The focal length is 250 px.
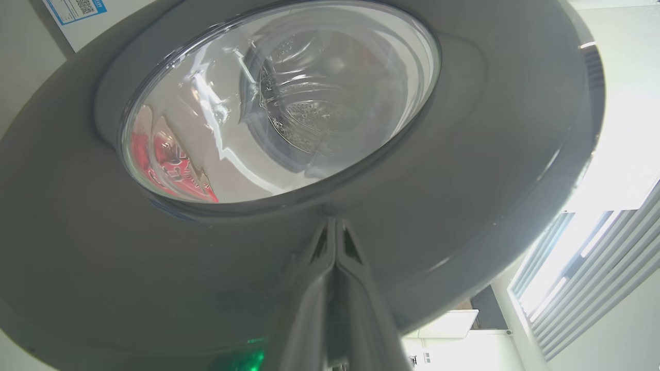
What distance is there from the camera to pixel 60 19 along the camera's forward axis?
370 mm

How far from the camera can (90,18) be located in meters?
0.37
